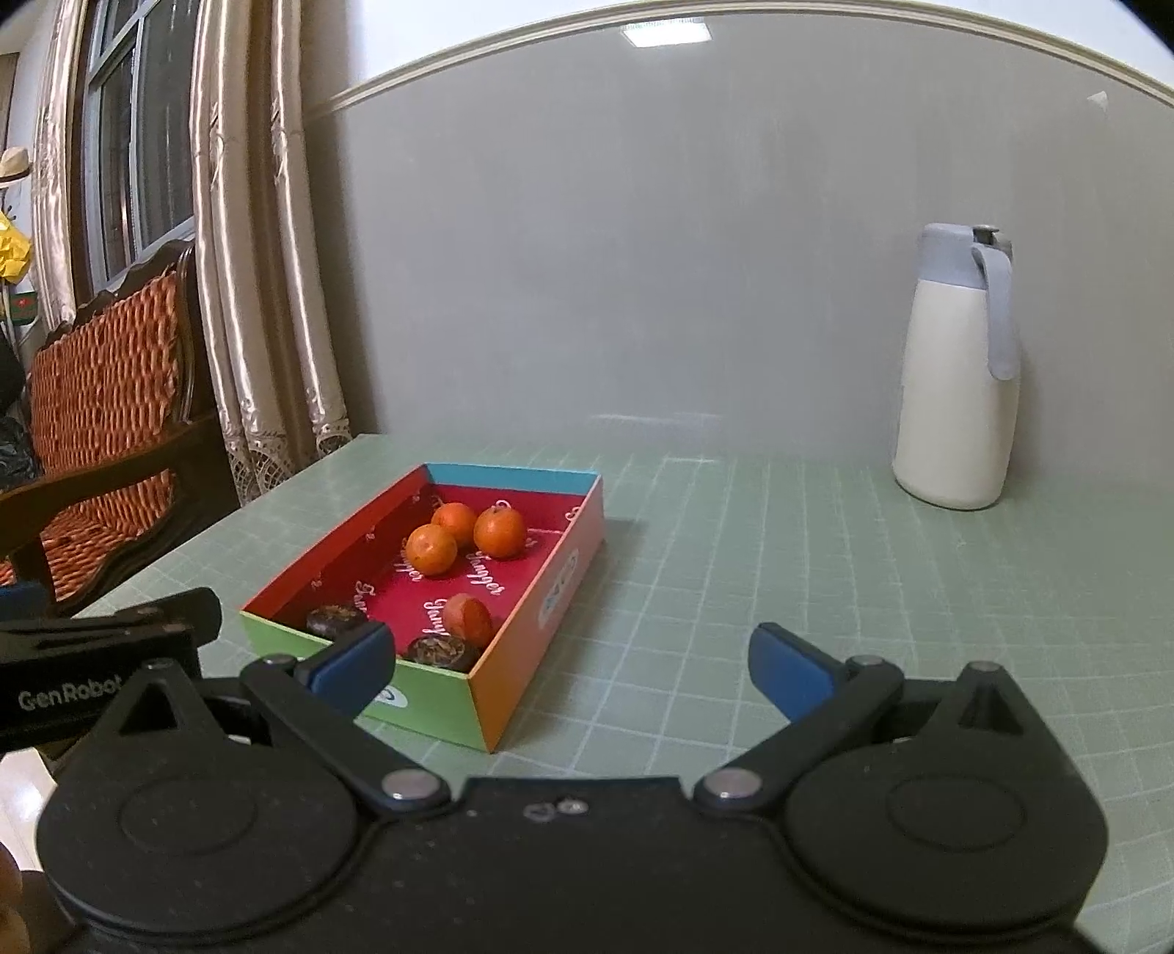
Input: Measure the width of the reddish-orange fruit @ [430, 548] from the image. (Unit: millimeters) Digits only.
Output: 39
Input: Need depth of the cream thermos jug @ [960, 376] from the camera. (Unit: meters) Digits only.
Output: 0.38
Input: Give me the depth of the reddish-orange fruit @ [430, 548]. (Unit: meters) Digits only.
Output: 0.40
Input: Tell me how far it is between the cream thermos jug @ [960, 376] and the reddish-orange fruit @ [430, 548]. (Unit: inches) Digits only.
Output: 18
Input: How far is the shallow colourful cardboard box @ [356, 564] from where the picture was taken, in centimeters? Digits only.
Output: 39
